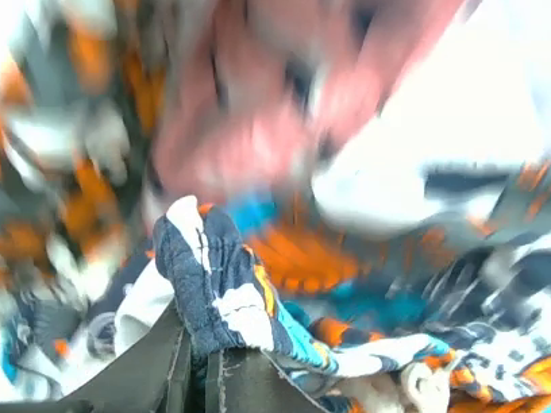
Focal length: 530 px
* **the shorts seen at column 215, row 274 vs the surface at column 60, row 116 farther:** The surface at column 60, row 116
* **the surface at column 230, row 284 observed depth:** 0.113 metres
* **the surface at column 205, row 375 to the shorts seen at column 215, row 274 straight line:** 0.029 metres
* **the surface at column 212, row 257 camera distance:** 0.119 metres
* **real distance the surface at column 87, row 138 to the surface at column 60, row 116:** 0.026 metres
